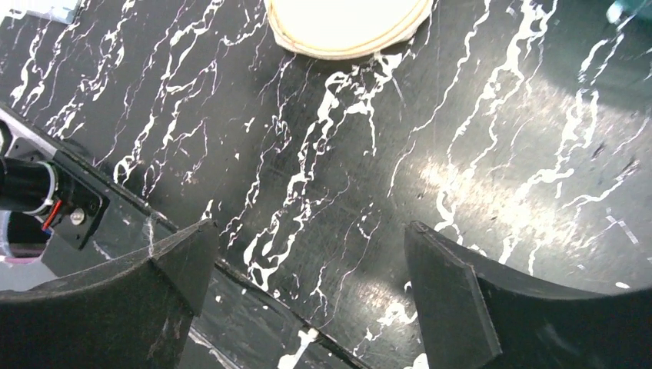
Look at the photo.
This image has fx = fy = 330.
Answer this for the image: pixel (240,25) closer to the camera than pixel (94,297)? Write 1 for yes and 0 for no. 0
Find the distance between pixel (380,132) and pixel (363,337). 6.9 inches
What's the camera-distance offset of pixel (295,18) beyond pixel (118,354)? 9.3 inches
In this picture, how far from the camera is pixel (111,115)? 16.1 inches
